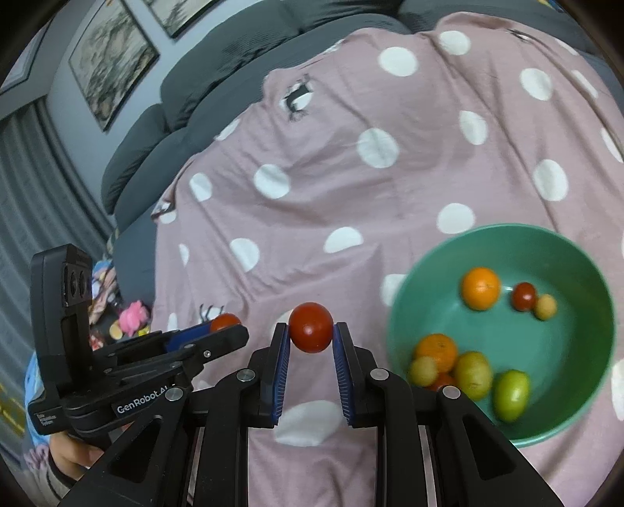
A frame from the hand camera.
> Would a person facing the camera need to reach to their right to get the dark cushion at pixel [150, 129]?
yes
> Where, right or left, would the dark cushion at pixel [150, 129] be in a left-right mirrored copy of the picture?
right
